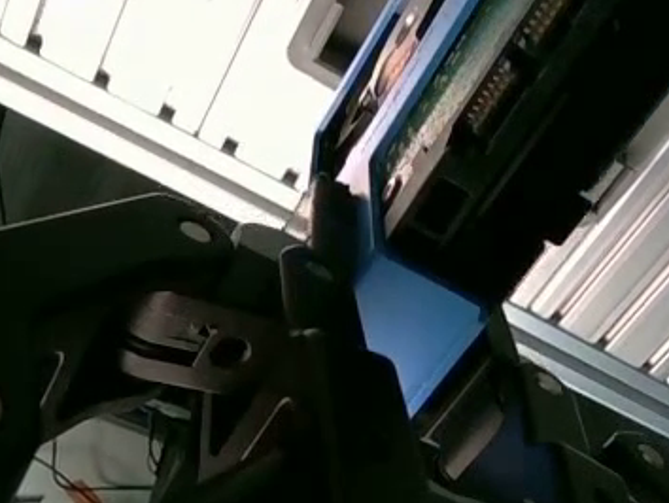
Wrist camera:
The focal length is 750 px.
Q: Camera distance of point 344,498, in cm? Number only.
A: 7.3
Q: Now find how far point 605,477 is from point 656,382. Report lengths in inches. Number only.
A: 18.2
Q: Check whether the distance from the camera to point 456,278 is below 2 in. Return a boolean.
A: false
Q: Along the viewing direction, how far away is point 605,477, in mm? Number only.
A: 95
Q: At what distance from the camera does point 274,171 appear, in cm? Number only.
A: 45.2
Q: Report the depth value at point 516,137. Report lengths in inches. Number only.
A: 4.6
